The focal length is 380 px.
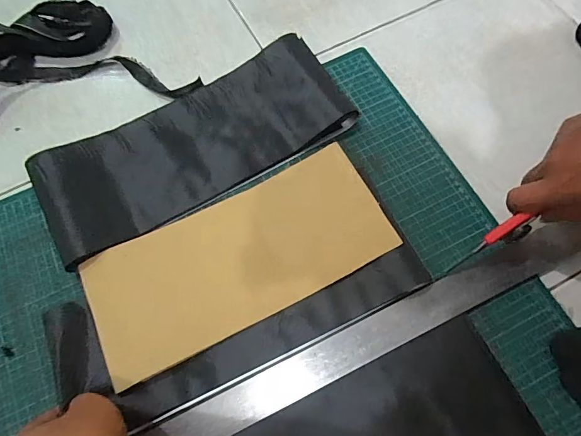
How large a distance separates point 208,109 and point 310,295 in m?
0.263

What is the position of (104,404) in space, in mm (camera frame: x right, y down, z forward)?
(-152, 152, 312)

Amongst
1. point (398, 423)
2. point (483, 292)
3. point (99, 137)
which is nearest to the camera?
point (398, 423)

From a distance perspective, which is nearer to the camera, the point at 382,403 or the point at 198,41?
the point at 382,403

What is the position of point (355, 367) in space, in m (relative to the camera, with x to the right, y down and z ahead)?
(0.064, 0.146, 0.376)

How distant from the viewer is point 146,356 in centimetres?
37.5

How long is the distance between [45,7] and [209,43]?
22.4cm

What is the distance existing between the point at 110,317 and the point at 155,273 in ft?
0.200

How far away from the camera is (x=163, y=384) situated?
0.373 metres

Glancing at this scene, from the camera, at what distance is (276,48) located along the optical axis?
493mm

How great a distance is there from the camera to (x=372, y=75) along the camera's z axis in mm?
509

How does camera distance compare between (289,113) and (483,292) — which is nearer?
(483,292)

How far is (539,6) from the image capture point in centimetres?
55.2

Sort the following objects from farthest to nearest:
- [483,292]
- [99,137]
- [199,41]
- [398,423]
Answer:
1. [199,41]
2. [99,137]
3. [483,292]
4. [398,423]

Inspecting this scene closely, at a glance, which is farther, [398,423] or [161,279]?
[161,279]

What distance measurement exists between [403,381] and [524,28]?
1.671ft

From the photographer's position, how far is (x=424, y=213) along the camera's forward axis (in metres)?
0.439

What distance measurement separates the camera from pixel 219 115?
0.479 meters

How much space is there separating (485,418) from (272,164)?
340mm

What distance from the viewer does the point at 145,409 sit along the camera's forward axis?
1.213 ft

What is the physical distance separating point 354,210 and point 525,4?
426 millimetres

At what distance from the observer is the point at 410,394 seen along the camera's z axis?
36.5cm

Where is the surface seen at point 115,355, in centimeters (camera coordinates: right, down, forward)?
(-17.2, 13.5, 37.4)
